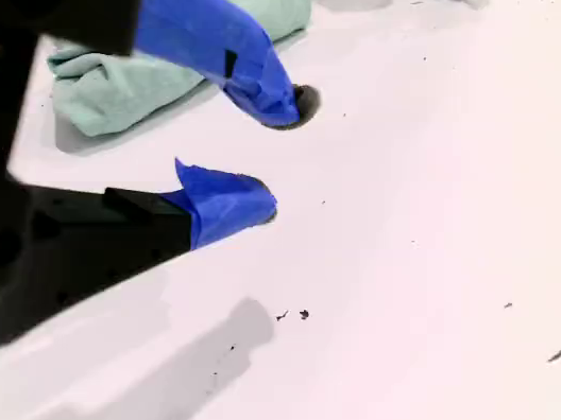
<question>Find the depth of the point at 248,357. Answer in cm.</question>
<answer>16.2</answer>
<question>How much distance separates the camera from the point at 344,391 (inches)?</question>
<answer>5.9</answer>
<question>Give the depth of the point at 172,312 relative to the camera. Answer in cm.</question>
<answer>18.1</answer>
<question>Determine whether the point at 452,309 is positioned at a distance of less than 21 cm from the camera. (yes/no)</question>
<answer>yes</answer>
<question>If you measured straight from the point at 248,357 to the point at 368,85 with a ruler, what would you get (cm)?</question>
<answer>20.0</answer>
